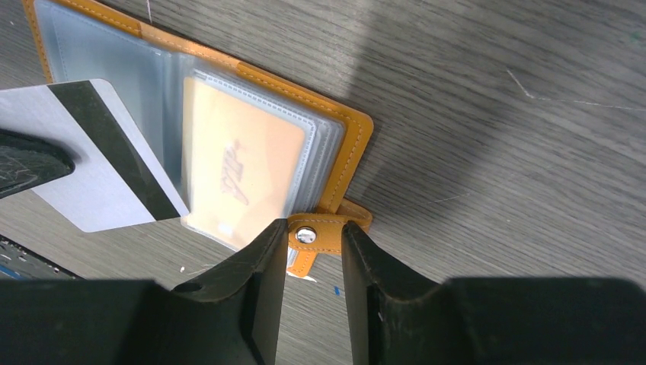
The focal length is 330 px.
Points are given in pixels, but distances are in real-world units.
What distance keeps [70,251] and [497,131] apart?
1.068 ft

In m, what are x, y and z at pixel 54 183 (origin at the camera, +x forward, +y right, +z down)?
(0.135, -0.110, -0.001)

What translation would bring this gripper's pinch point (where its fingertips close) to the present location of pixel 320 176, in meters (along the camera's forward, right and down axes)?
(-0.016, 0.004, -0.022)

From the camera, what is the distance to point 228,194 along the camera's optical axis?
15.6cm

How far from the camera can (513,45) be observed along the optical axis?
3.84 inches

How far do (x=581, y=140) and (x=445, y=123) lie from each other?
0.140ft

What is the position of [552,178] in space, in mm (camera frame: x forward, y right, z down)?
(115, 83, -3)

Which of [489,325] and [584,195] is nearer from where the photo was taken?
[489,325]

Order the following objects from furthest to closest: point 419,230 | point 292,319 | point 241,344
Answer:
point 292,319
point 419,230
point 241,344

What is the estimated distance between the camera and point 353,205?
0.15 meters

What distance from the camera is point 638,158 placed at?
0.340 feet

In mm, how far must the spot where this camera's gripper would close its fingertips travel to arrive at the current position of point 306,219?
5

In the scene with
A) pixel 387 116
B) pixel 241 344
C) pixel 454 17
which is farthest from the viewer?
pixel 387 116

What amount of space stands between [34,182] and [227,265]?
0.304ft

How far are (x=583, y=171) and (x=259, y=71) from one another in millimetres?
120

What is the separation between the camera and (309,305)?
20.6 cm

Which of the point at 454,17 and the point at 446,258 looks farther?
the point at 446,258

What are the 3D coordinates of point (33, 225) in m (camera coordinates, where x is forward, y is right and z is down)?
(0.271, -0.237, 0.032)

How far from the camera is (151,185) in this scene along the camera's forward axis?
0.15 metres

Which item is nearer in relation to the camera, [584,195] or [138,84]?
[584,195]

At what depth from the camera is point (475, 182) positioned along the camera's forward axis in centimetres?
12.6

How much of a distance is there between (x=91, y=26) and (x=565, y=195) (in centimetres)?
19.4

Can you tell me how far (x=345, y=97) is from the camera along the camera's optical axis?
0.12 metres

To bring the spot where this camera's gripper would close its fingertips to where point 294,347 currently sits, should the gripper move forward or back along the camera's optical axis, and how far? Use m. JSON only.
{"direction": "forward", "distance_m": 0.094}

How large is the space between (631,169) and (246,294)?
126 mm

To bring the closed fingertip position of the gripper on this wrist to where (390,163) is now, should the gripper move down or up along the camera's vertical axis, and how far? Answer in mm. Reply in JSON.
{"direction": "up", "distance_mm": 27}

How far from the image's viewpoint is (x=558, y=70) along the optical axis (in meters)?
0.10
